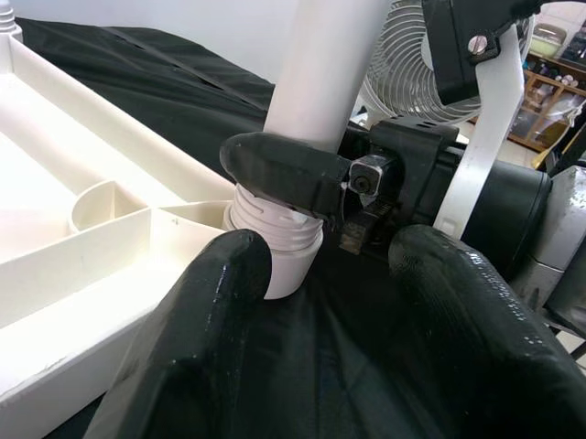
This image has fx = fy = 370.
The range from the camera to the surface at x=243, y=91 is 18.3 inches.
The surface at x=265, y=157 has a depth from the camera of 5.6 inches.
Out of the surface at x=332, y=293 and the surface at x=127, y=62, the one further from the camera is the surface at x=127, y=62.
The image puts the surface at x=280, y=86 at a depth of 6.1 inches.
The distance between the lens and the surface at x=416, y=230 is 3.5 inches.
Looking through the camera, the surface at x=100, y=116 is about 9.8 inches away.
